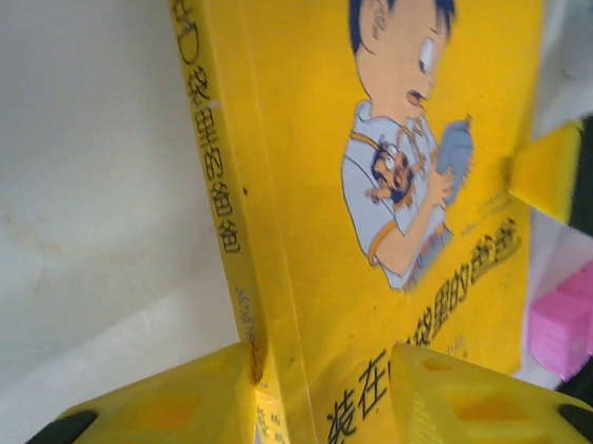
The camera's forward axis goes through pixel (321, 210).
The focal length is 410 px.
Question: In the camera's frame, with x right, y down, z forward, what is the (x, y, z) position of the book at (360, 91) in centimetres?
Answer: (1.0, -2.9, 10.2)

